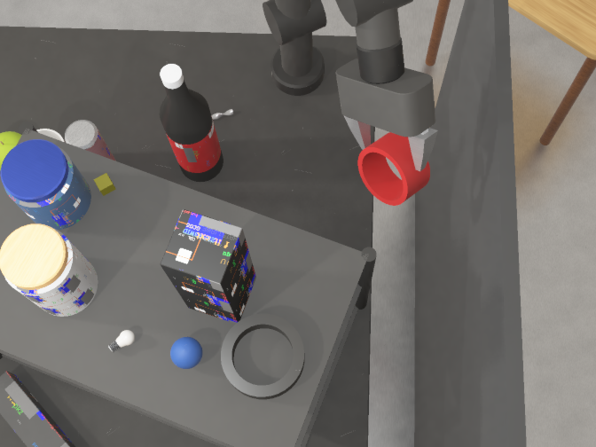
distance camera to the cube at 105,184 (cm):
109.5
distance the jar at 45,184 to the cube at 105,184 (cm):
10.9
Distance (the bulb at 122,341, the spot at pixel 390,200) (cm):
41.0
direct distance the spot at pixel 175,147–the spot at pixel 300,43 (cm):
26.5
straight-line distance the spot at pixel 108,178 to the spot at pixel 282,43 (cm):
37.0
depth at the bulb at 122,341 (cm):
102.5
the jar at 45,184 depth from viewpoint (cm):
99.8
